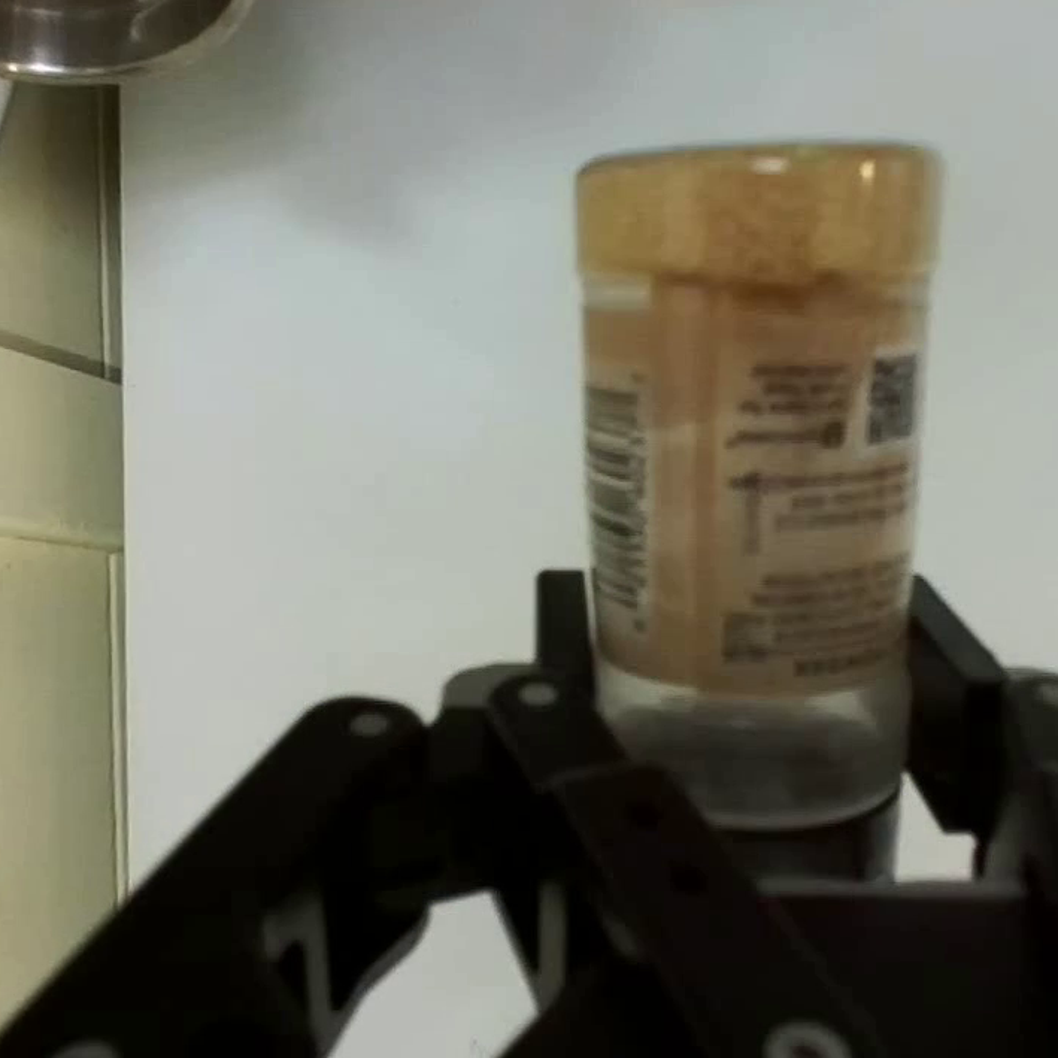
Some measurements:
In reality, the spice bottle is 1.6in wide.
The picture puts the spice bottle at a depth of 4.9in.
The longest measurement of the spice bottle is around 3.1in.
